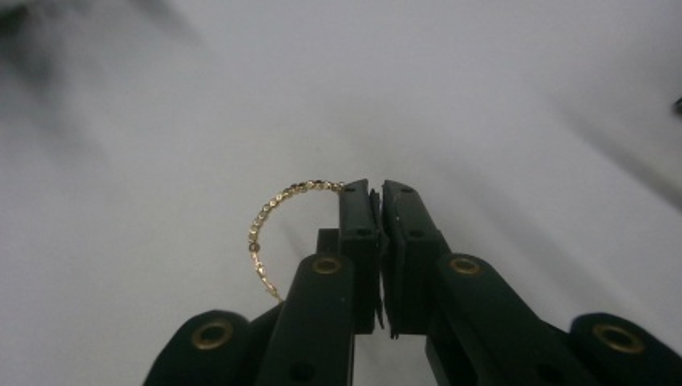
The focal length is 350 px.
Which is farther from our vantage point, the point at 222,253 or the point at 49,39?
the point at 49,39

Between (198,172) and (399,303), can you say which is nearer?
(399,303)

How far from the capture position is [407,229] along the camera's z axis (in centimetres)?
8.0

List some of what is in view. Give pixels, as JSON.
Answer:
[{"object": "thin gold bead bracelet", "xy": [266, 213]}]

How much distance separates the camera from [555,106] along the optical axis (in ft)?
0.612

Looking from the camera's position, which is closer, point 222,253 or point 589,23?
point 222,253

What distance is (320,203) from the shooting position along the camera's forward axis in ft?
0.555

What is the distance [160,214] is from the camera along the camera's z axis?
0.172 meters

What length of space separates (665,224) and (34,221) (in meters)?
0.298

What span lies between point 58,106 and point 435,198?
0.226 metres

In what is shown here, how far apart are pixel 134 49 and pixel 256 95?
98 millimetres

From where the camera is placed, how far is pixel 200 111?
0.201 metres

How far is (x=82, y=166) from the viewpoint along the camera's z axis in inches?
7.40

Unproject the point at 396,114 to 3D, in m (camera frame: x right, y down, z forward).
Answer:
(0.031, -0.042, 0.191)

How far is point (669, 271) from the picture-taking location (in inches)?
5.68

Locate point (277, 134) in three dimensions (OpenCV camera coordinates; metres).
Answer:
(-0.034, -0.032, 0.190)

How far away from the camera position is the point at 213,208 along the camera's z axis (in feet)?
0.563

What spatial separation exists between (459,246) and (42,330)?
185 mm
